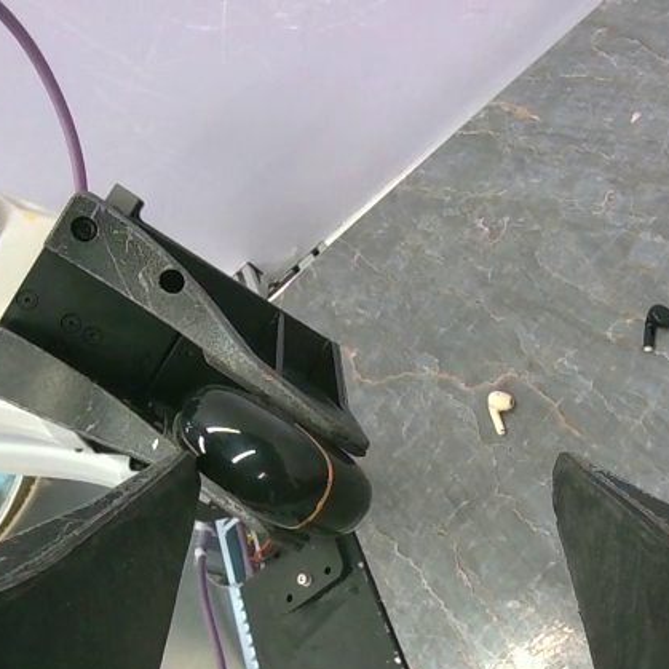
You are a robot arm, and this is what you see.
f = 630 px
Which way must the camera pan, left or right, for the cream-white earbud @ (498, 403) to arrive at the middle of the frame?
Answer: right
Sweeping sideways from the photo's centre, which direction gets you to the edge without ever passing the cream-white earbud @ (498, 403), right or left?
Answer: left
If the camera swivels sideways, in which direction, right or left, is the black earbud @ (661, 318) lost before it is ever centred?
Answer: left
